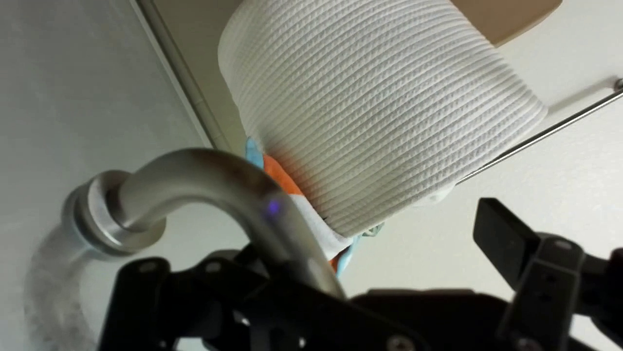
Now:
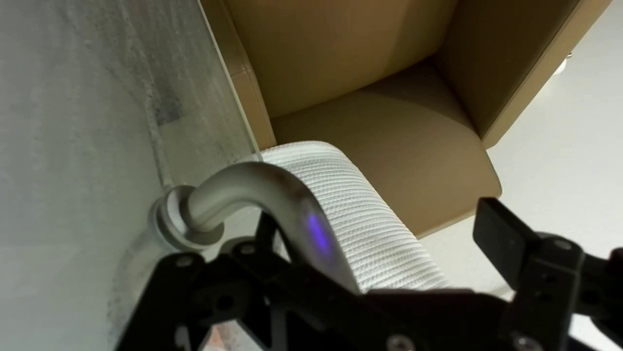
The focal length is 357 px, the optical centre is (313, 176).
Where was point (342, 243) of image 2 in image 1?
[435, 62]
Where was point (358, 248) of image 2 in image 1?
[453, 67]
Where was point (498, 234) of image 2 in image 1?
on the gripper
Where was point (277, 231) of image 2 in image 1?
on the gripper
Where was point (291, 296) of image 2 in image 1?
on the gripper
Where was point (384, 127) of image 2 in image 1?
out of view
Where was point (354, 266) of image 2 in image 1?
[453, 88]
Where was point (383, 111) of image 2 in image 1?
out of view
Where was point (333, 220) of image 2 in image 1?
[418, 35]
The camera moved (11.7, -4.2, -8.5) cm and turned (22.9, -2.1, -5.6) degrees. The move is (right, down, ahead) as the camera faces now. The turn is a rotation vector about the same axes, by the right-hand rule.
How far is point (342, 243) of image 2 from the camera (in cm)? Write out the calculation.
Match in image 1: (435, 62)
Lens distortion: small
With the camera's turn undone = (435, 62) rotated by (-22.9, 2.1, 5.6) degrees = (448, 220)
Disparity in x = 448 − 342 = 106 px
Pixels from centre = 448 − 313 = 135 px
Depth = (focal length × move right − pixels from centre × move ahead) ÷ disparity = (357 × 11.7 − 135 × (-8.5)) ÷ 106 = (4176.9 − (-1147.5)) ÷ 106 = 5324.4 ÷ 106 = 50.2 cm
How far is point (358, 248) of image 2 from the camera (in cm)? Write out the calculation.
Match in image 1: (453, 67)
Lens distortion: small
With the camera's turn undone = (453, 67) rotated by (-22.9, 2.1, 5.6) degrees = (467, 227)
Disparity in x = 467 − 358 = 109 px
Pixels from centre = 467 − 313 = 154 px
Depth = (focal length × move right − pixels from centre × move ahead) ÷ disparity = (357 × 11.7 − 154 × (-8.5)) ÷ 109 = (4176.9 − (-1309)) ÷ 109 = 5485.9 ÷ 109 = 50.3 cm
